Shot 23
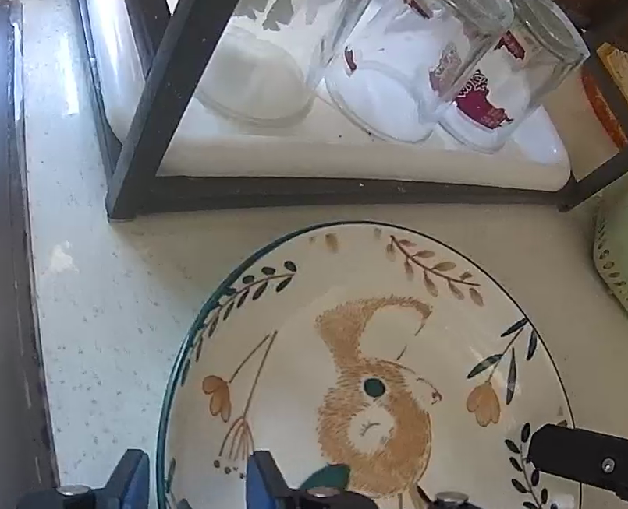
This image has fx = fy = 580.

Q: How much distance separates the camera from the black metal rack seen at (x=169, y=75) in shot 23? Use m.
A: 0.141 m
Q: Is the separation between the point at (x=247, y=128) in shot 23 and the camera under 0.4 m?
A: yes
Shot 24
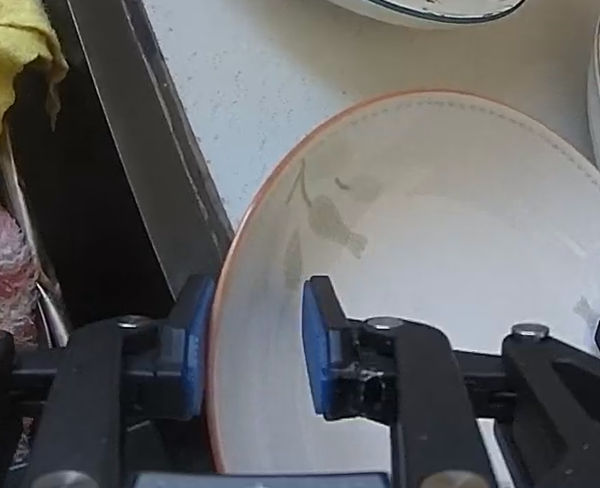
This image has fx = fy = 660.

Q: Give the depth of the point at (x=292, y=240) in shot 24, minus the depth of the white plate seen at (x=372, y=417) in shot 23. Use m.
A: -0.029 m
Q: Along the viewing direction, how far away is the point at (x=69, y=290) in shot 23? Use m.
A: 0.182 m
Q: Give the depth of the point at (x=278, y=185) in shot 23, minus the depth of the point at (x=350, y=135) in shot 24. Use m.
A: 0.043 m
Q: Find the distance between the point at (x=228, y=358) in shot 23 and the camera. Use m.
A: 0.184 m
